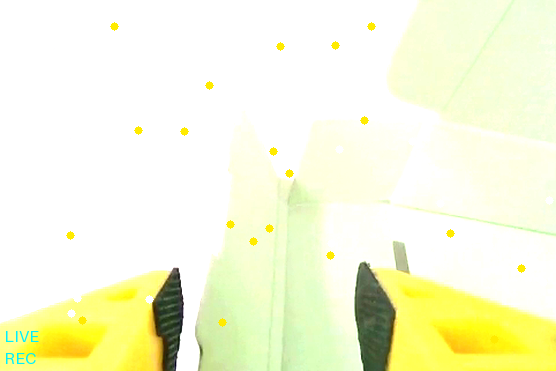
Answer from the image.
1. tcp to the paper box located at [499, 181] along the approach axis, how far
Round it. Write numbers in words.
Seven centimetres.
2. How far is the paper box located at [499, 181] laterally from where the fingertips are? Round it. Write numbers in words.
Eight centimetres right.
